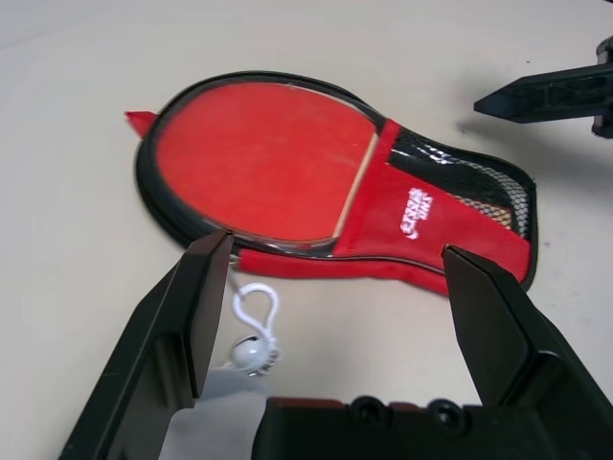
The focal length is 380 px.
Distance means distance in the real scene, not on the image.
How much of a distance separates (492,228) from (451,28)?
28.2cm

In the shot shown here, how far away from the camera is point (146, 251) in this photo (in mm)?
202

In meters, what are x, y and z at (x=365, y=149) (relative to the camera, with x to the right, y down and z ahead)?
(0.040, -0.057, 0.257)

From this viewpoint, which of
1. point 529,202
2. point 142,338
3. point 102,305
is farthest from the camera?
point 529,202

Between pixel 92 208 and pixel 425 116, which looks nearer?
pixel 92 208

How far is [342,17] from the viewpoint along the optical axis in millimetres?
381

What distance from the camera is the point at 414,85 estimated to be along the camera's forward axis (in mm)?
335

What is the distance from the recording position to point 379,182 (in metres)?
0.24

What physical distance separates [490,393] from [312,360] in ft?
0.35

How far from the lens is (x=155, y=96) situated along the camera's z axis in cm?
27.2

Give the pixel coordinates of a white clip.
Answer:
[255, 310]

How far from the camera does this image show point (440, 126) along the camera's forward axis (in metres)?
0.31

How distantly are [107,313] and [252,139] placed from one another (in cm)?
13.5

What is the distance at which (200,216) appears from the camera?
21.1 centimetres

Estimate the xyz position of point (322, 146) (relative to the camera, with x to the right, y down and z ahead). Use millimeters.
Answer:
(11, -59, 254)

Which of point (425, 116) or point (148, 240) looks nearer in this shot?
point (148, 240)

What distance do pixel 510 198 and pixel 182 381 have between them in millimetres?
246

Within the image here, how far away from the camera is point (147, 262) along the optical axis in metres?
0.20
